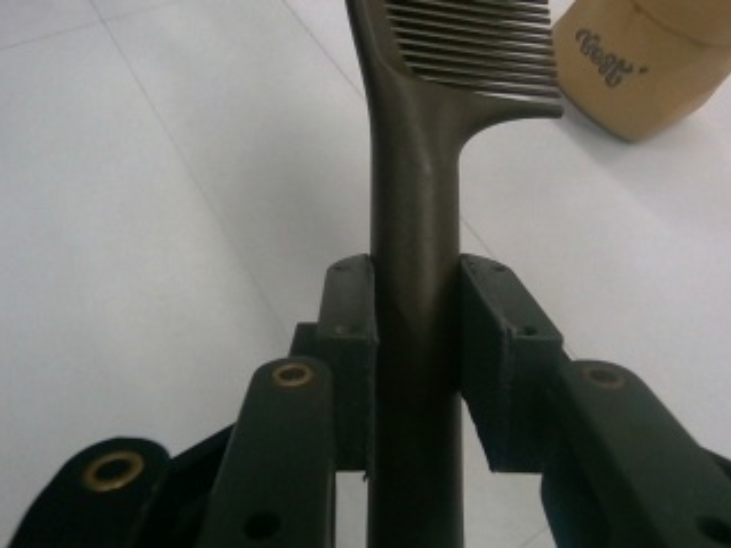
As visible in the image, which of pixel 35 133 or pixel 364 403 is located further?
pixel 35 133

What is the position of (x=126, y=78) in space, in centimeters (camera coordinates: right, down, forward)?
(-11.6, -9.5, 24.0)

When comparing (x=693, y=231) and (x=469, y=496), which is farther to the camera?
(x=693, y=231)

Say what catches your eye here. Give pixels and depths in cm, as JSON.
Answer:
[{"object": "small tan cup", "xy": [665, 55], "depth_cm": 20.7}]

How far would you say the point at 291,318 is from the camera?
192 mm

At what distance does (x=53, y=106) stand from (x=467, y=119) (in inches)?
8.59

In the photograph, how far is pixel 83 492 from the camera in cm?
5.2

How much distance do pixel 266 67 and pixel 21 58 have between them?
117 millimetres

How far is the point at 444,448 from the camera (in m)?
0.083

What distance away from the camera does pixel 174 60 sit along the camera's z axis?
0.817 ft

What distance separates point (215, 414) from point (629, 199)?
8.08 inches

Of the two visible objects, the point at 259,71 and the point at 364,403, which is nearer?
the point at 364,403

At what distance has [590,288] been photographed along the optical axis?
209mm

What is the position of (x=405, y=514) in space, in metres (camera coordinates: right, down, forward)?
(0.007, 0.040, 0.081)

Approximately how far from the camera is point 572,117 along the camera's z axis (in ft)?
0.838

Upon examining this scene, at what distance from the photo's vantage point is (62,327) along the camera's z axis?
18.2 centimetres

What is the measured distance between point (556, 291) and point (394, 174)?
14.3cm

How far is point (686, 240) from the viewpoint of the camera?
225 millimetres
